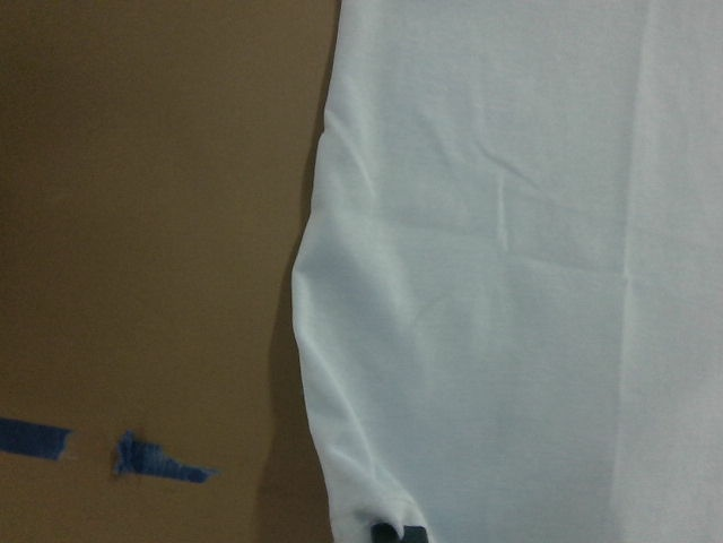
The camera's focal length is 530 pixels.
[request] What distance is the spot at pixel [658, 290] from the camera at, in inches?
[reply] 9.0 inches
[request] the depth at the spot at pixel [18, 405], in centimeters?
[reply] 16.9 centimeters
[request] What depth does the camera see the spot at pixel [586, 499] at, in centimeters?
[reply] 21.0 centimeters
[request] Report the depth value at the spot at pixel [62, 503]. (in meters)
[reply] 0.168 meters
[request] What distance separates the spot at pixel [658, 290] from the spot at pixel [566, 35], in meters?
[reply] 0.119 meters
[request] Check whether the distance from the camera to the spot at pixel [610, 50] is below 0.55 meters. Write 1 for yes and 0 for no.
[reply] 1
